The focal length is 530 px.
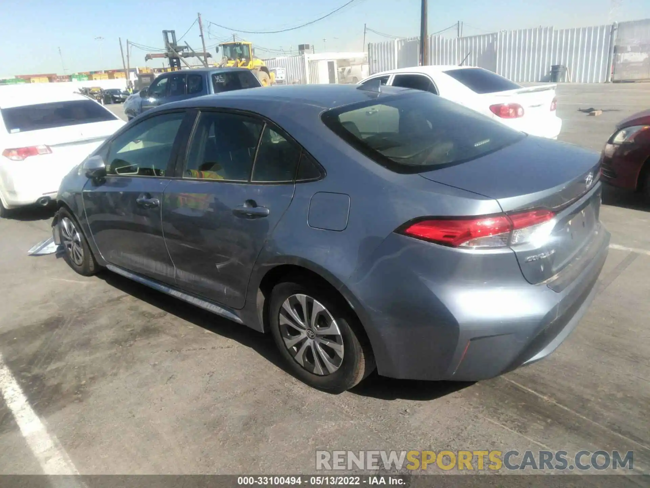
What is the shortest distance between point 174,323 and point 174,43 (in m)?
32.8

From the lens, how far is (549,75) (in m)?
28.3

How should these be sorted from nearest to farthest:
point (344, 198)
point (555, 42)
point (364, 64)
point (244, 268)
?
1. point (344, 198)
2. point (244, 268)
3. point (555, 42)
4. point (364, 64)

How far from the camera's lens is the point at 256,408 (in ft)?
9.89

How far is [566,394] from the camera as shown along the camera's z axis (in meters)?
2.90

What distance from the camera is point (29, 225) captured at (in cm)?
730

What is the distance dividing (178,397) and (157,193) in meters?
1.42

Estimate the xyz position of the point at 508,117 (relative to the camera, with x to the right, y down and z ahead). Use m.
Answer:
(2.57, -1.78, 7.39)

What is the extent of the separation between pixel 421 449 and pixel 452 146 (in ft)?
5.34

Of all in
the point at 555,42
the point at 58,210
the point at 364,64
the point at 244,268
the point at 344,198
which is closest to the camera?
the point at 344,198

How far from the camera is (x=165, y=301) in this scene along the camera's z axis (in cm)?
456

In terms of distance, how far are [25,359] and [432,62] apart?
109 ft

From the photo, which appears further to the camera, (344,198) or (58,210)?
(58,210)

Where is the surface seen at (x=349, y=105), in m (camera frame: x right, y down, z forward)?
(0.15, -0.83, 3.17)

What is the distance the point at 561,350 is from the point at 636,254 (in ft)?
6.56

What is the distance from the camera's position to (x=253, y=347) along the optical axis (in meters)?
3.71

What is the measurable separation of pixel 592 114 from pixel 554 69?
15263 millimetres

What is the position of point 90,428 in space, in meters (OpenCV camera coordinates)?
(-1.31, 1.03, 2.95)

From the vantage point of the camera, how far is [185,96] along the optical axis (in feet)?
42.5

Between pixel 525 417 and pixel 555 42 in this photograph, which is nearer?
pixel 525 417

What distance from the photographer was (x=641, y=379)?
2979 millimetres

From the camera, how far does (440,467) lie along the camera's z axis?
2.48 metres

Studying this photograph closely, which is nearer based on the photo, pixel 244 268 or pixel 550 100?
pixel 244 268
